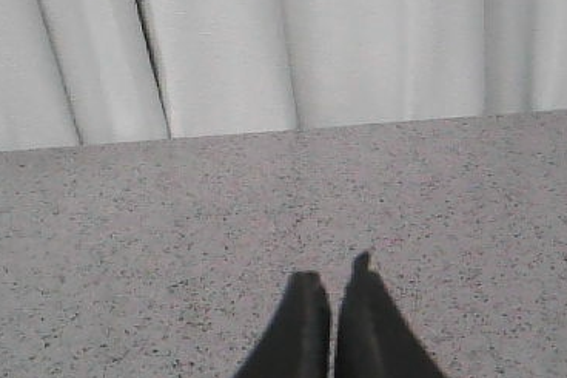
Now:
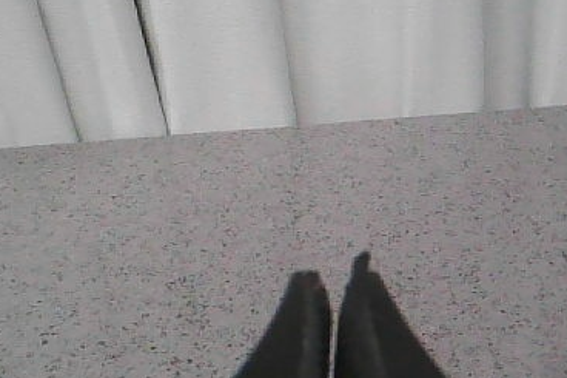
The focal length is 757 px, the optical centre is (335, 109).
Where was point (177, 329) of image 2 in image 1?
[179, 332]
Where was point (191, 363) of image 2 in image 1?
[194, 366]
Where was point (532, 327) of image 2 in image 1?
[533, 331]
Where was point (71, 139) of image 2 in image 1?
[73, 142]
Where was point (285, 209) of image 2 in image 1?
[287, 212]
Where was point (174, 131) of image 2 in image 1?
[176, 135]
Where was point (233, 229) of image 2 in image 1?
[234, 232]
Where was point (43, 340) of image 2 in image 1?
[46, 343]
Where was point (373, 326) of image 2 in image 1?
on the gripper
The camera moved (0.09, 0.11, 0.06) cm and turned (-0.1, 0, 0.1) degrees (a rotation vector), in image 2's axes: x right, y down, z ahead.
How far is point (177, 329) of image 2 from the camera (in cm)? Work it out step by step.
Match in image 1: (179, 332)
Lens distortion: small
Without the rotation = (179, 332) rotated by (0.1, 0, -0.1) degrees = (179, 331)
Parallax in x = 179 - 177 = 2 px, too small to triangulate
Depth by eye ~ 42.8 cm
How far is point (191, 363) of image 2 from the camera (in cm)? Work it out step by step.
Match in image 1: (194, 366)
Lens distortion: small
Without the rotation = (194, 366) rotated by (0.1, 0, -0.1) degrees = (195, 365)
Parallax in x = 195 - 191 = 4 px, too small to triangulate
Depth by eye ~ 40.6 cm
